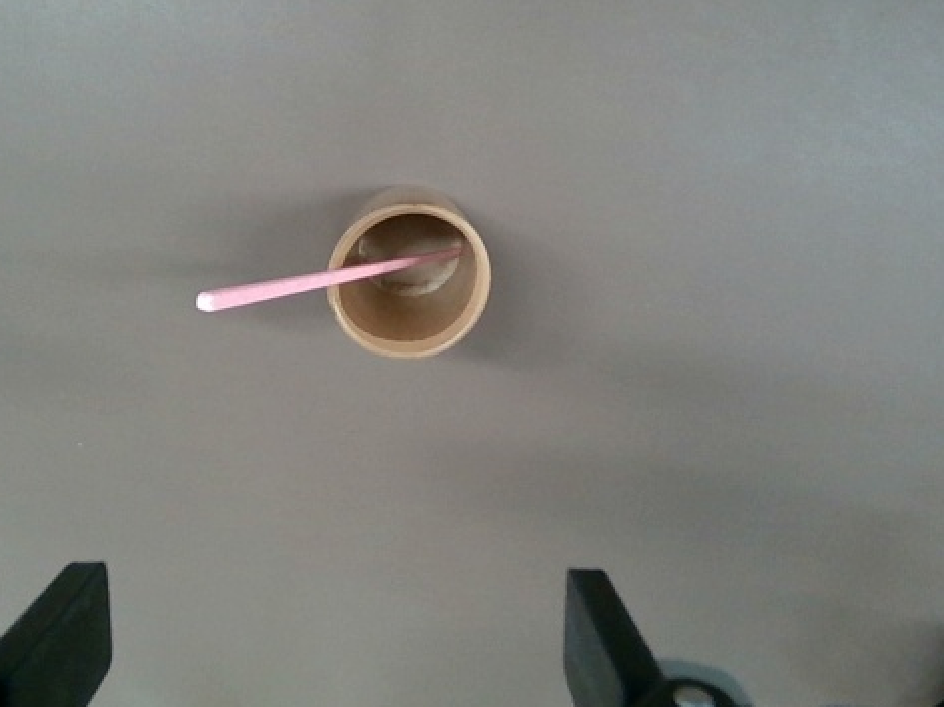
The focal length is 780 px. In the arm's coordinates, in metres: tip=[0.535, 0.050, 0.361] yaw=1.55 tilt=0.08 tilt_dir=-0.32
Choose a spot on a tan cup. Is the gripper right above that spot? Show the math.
Tan cup: at (415, 311)
Where the gripper would land: (383, 309)
Error right in the picture ≈ 0.019 m
Error up in the picture ≈ -0.005 m
Picture right, in the arm's axes = (cos(yaw), sin(yaw)) = (cos(1.55), sin(1.55)) = (0.021, 1.000)
Picture up, in the arm's axes = (-sin(yaw), cos(yaw)) = (-1.000, 0.021)
Move = error right * picture right + error up * picture up = 0.019 * (0.021, 1.000) + (-0.005) * (-1.000, 0.021) = (0.005, 0.019) m
New position = tip + move = (0.535, 0.050) + (0.005, 0.019) = (0.540, 0.069) m
Distance to move = sqrt(0.005^2 + 0.019^2) = 0.01965 m
Lined up (within 0.02 m)? 0.01965 < 0.02, so yes
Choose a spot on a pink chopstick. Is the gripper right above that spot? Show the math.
Pink chopstick: at (227, 299)
Where the gripper would land: (383, 309)
Error right in the picture ≈ -0.060 m
Error up in the picture ≈ 0.032 m
Picture right, in the arm's axes = (cos(yaw), sin(yaw)) = (cos(1.55), sin(1.55)) = (0.021, 1.000)
Picture up, in the arm's axes = (-sin(yaw), cos(yaw)) = (-1.000, 0.021)
Move = error right * picture right + error up * picture up = -0.060 * (0.021, 1.000) + 0.032 * (-1.000, 0.021) = (-0.033, -0.059) m
New position = tip + move = (0.535, 0.050) + (-0.033, -0.059) = (0.502, -0.009) m
Distance to move = sqrt((-0.033)^2 + (-0.059)^2) = 0.068 m
Lined up (within 0.02 m)? 0.068 >= 0.02, so no
